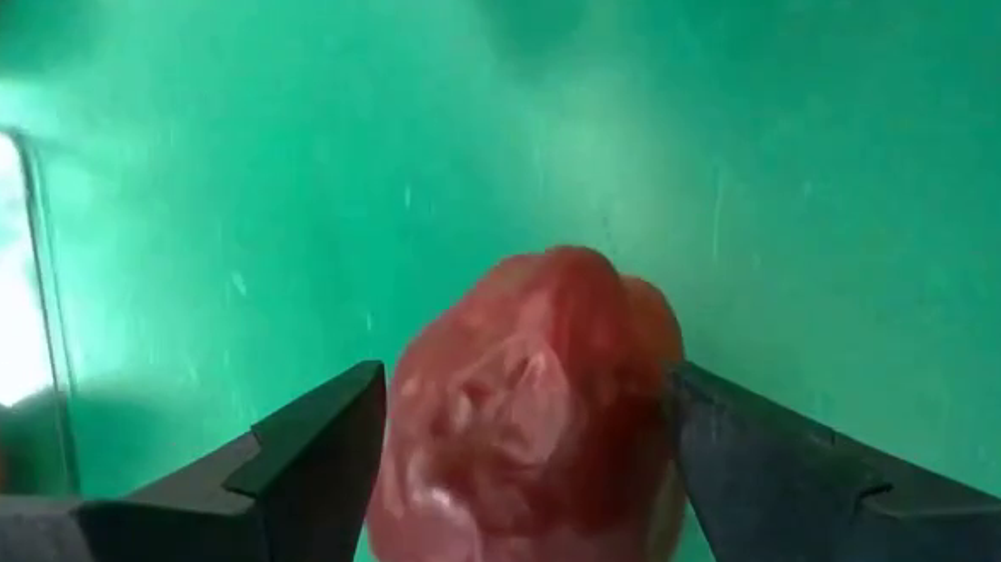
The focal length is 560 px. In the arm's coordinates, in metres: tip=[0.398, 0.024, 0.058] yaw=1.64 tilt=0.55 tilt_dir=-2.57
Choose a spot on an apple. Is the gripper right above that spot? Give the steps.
Apple: at (526, 443)
Where the gripper would land: (531, 390)
Gap right in the image ≈ -0.001 m
Gap up in the image ≈ -0.009 m
Image right, in the arm's axes = (cos(yaw), sin(yaw)) = (cos(1.64), sin(1.64)) = (-0.069, 0.998)
Image up, in the arm's axes = (-sin(yaw), cos(yaw)) = (-0.998, -0.069)
Move = gap right × image right + gap up × image up = -0.001 × (-0.069, 0.998) + (-0.009) × (-0.998, -0.069) = (0.009, 0.000) m
Target = tip + move = (0.398, 0.024) + (0.009, 0.000) = (0.407, 0.024) m
Distance to move = √(0.009² + 0.000²) = 0.009 m
Lined up (within 0.02 m)? 0.009 < 0.02, so yes
